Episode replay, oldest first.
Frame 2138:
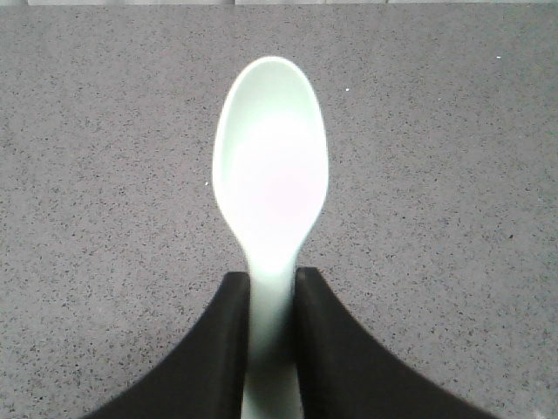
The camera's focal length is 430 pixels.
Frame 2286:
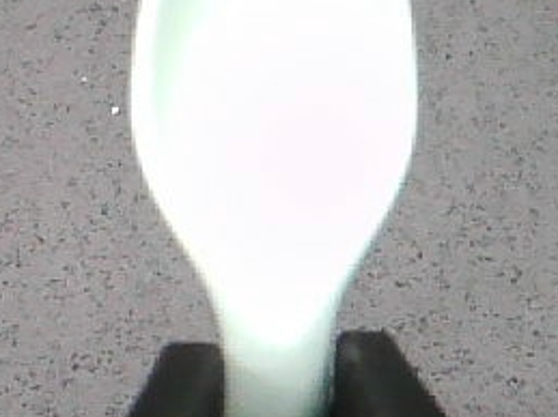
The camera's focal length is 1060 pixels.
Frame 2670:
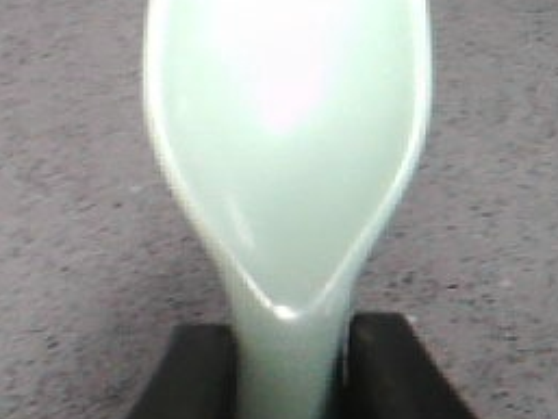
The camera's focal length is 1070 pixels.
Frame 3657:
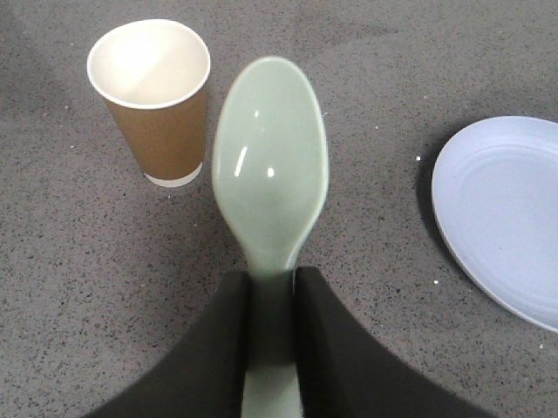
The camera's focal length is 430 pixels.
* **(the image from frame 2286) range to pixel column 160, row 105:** 12.3cm
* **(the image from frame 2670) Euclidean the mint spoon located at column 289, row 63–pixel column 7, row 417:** 23.9cm
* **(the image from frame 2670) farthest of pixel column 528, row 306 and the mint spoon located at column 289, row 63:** Pixel column 528, row 306
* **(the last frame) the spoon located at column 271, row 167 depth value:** 12.5cm
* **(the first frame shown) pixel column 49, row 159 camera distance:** 43.8cm
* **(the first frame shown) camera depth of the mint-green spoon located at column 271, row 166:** 12.6cm
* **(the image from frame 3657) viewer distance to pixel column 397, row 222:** 40.3cm
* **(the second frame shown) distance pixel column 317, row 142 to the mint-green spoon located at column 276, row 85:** 0.9cm
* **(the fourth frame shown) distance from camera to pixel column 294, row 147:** 12.4cm
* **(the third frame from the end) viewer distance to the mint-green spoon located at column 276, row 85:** 12.5cm
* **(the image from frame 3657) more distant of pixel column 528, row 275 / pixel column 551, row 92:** Pixel column 551, row 92
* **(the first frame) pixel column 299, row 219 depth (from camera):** 12.2cm
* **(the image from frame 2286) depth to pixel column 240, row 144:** 12.4cm
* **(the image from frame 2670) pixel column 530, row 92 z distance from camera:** 42.2cm
